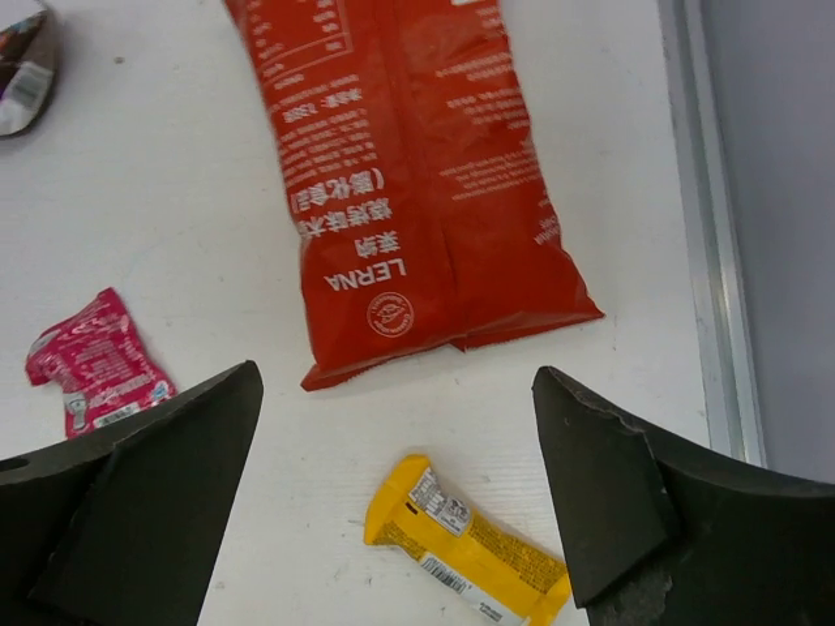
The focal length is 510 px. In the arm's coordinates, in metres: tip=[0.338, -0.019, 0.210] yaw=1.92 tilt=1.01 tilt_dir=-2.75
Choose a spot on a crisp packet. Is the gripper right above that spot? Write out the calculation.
Crisp packet: pixel (418, 171)
Spot straight below the gripper: (427, 380)
Error right in the image ≈ -0.001 m
Error up in the image ≈ 0.107 m
Image right, in the arm's axes = (cos(yaw), sin(yaw)) = (cos(1.92), sin(1.92)) = (-0.342, 0.940)
Image up, in the arm's axes = (-sin(yaw), cos(yaw)) = (-0.940, -0.342)
Move = error right * image right + error up * image up = -0.001 * (-0.342, 0.940) + 0.107 * (-0.940, -0.342) = (-0.100, -0.038) m
Goal = tip + move = (0.338, -0.019) + (-0.100, -0.038) = (0.238, -0.057) m
Length of the move = sqrt((-0.100)^2 + (-0.038)^2) = 0.107 m
Lined up (within 0.02 m)? 0.107 >= 0.02, so no
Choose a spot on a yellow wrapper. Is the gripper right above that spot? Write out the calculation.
Yellow wrapper: pixel (470, 540)
Spot straight below the gripper: (427, 380)
Error right in the image ≈ 0.028 m
Error up in the image ≈ -0.094 m
Image right, in the arm's axes = (cos(yaw), sin(yaw)) = (cos(1.92), sin(1.92)) = (-0.342, 0.940)
Image up, in the arm's axes = (-sin(yaw), cos(yaw)) = (-0.940, -0.342)
Move = error right * image right + error up * image up = 0.028 * (-0.342, 0.940) + (-0.094) * (-0.940, -0.342) = (0.079, 0.058) m
Goal = tip + move = (0.338, -0.019) + (0.079, 0.058) = (0.417, 0.039) m
Length of the move = sqrt(0.079^2 + 0.058^2) = 0.098 m
Lined up (within 0.02 m)? 0.098 >= 0.02, so no
